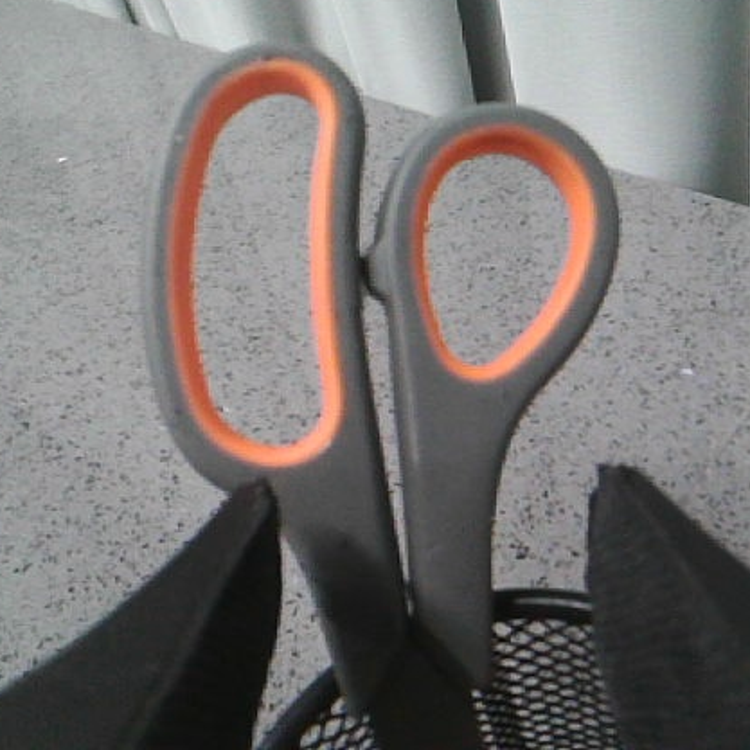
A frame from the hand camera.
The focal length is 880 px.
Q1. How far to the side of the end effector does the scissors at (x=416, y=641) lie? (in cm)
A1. 0.4 left

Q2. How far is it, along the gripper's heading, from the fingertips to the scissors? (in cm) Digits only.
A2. 0.7

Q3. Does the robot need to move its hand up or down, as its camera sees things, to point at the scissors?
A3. down

